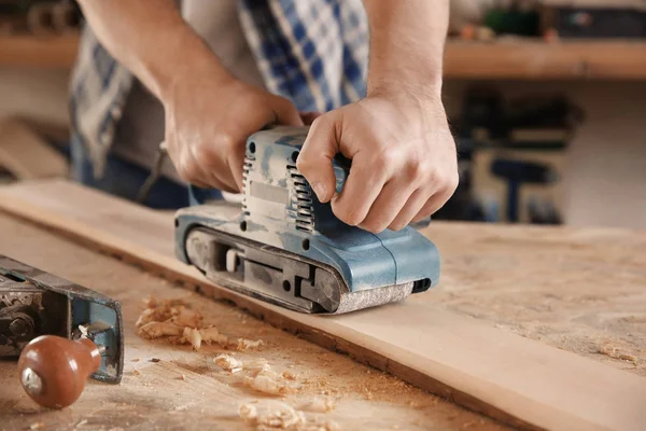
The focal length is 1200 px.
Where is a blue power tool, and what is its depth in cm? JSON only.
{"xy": [300, 240], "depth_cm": 93.0}
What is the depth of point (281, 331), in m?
0.941
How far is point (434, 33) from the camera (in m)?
1.002
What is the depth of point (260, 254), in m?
0.972
